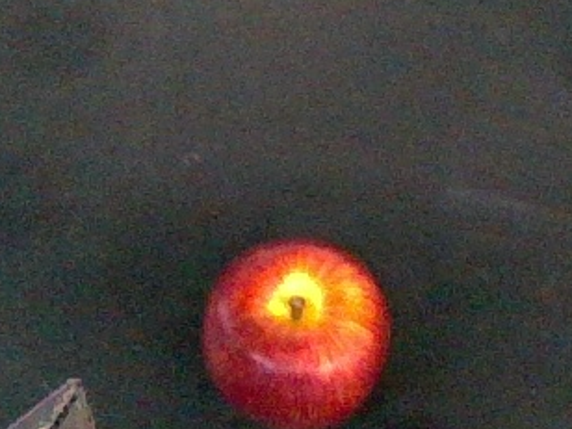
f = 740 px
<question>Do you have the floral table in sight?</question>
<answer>No.</answer>
<question>Which is closer: the surface at (327, 426), the surface at (441, 246)? Answer in a sentence.</question>
<answer>In this photo, of the surface at (327, 426) and the surface at (441, 246), the one closer to the camera is the surface at (327, 426).</answer>
<question>Tell me the distance from the viewpoint to the surface at (374, 119). Report lengths in meters. Answer in a sentence.</question>
<answer>Seen from the camera, the surface at (374, 119) lies at a depth of 0.414 meters.</answer>
<question>Could you check if the dark table at (286, 23) is closer to the camera than 1.1 meters?</question>
<answer>Yes.</answer>
